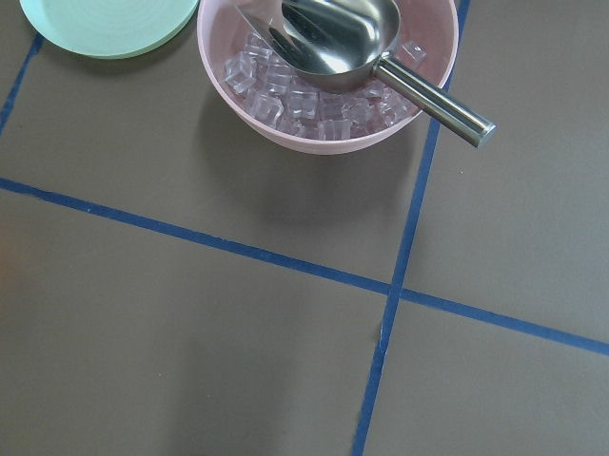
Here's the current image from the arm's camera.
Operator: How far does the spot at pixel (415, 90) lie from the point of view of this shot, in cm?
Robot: 31.6 cm
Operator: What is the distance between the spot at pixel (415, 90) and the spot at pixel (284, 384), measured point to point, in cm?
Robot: 26.0 cm
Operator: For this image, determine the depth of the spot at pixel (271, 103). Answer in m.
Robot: 0.375 m
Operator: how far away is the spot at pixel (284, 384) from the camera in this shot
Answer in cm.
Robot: 37.8 cm
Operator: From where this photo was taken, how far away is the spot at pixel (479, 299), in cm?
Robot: 39.3 cm
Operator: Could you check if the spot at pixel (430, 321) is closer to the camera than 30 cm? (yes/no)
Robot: No
